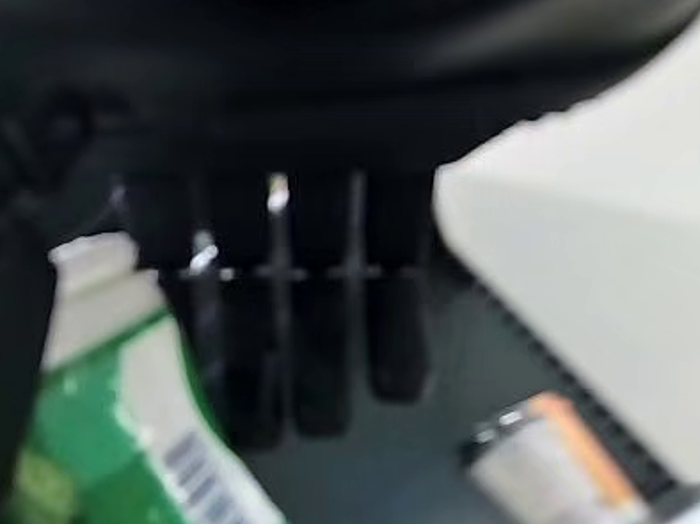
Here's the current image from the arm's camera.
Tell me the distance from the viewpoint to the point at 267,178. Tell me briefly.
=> Approximately 0.093 metres.
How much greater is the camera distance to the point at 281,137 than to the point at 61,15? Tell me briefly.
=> Just about 0.020 metres.
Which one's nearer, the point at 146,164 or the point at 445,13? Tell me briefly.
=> Looks like the point at 445,13.
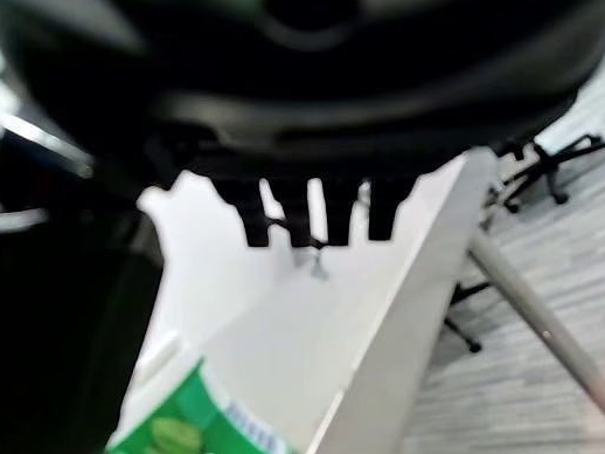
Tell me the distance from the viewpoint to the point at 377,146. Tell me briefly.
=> Approximately 0.065 metres.
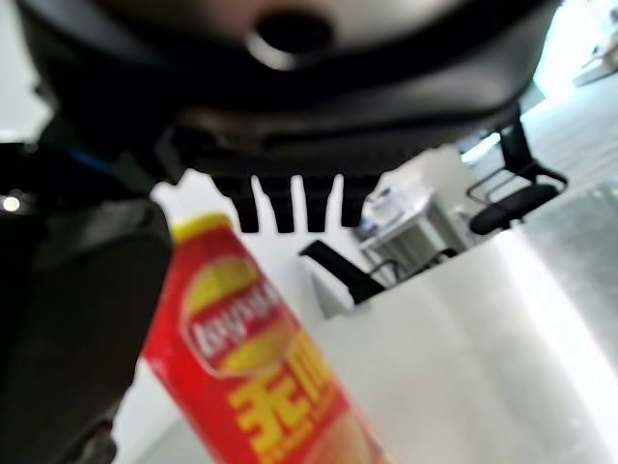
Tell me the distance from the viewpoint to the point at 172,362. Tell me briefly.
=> Approximately 0.123 metres.
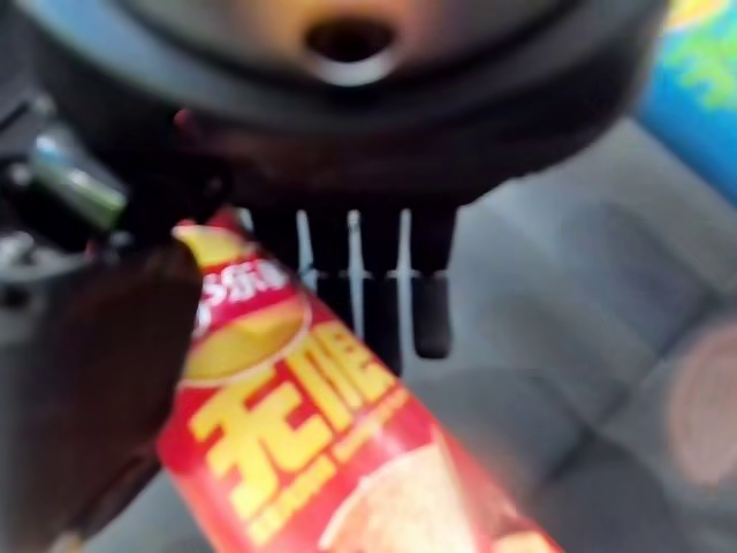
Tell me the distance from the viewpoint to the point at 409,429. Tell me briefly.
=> Approximately 0.077 metres.
